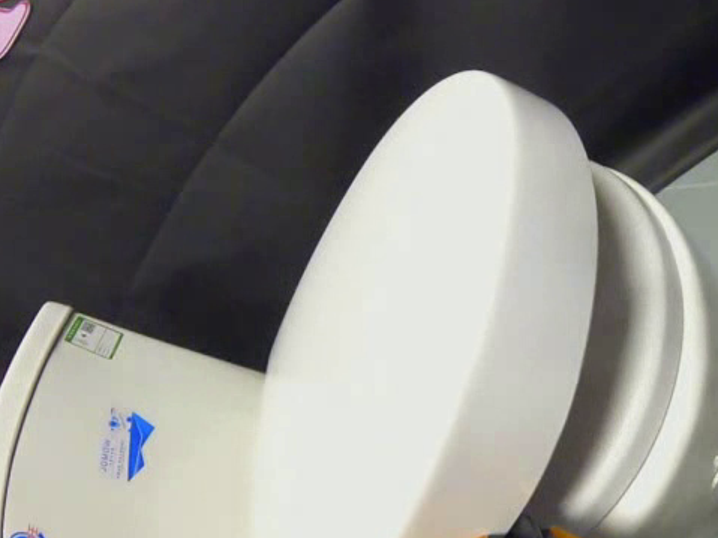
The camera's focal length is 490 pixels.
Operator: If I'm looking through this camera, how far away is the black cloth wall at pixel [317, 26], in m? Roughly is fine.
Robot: 0.58 m
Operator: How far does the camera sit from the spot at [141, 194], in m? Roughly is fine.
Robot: 0.71 m
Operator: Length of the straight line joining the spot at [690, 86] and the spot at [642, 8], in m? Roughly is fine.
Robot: 0.18 m
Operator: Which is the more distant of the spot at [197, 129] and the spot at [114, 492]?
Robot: The spot at [197, 129]
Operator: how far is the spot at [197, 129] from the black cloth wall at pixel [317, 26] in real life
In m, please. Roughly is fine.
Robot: 0.23 m
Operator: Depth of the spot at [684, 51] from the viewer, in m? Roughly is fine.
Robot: 0.57 m
